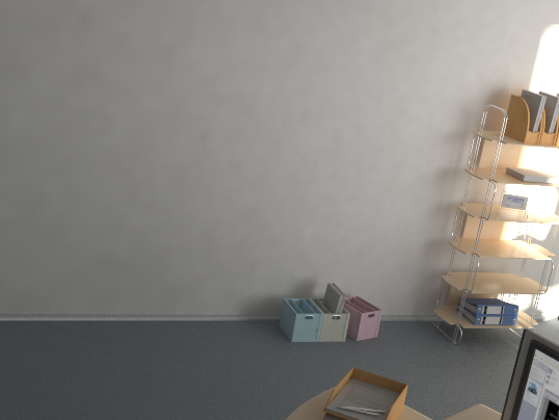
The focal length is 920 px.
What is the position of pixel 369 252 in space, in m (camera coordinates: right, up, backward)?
(0.60, -0.28, -6.14)

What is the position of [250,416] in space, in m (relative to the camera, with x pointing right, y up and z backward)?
(-0.15, -1.08, -4.78)

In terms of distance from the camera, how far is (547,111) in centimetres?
591

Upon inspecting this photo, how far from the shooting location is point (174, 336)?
557 cm

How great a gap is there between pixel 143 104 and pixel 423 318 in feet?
8.22

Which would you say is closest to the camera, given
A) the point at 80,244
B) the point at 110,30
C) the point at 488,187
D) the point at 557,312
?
the point at 110,30

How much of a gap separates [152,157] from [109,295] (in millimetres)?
905

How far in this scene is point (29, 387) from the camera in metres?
4.72

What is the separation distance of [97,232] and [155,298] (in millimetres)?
587

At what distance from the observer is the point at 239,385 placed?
5.09m

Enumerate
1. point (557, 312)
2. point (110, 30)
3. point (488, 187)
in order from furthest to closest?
1. point (557, 312)
2. point (488, 187)
3. point (110, 30)

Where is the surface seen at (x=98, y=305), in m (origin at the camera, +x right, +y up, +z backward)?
(-1.11, -0.58, -5.62)

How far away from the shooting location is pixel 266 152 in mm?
5669

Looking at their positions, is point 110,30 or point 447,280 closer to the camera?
point 110,30

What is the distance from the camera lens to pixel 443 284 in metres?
6.42

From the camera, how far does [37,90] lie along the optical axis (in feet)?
16.7

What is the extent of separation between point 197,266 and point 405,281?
1487mm

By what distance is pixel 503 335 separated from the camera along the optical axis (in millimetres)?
6398

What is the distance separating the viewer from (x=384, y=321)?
20.7ft

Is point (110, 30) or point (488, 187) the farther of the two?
point (488, 187)

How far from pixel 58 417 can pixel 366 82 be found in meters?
2.73

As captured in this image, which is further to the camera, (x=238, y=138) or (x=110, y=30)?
(x=238, y=138)

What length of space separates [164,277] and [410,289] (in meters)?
1.75
